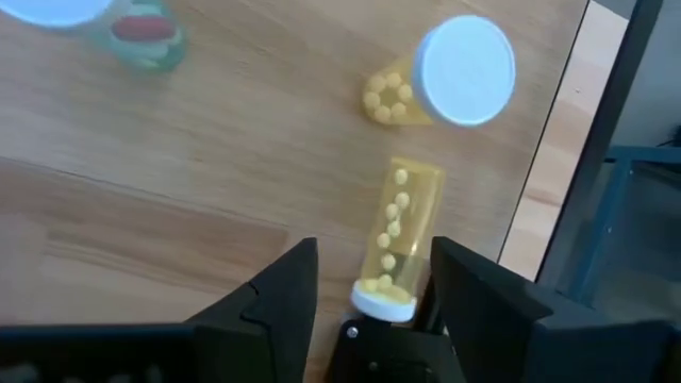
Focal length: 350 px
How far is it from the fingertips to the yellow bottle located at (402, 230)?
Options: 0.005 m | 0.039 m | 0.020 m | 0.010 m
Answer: 0.039 m
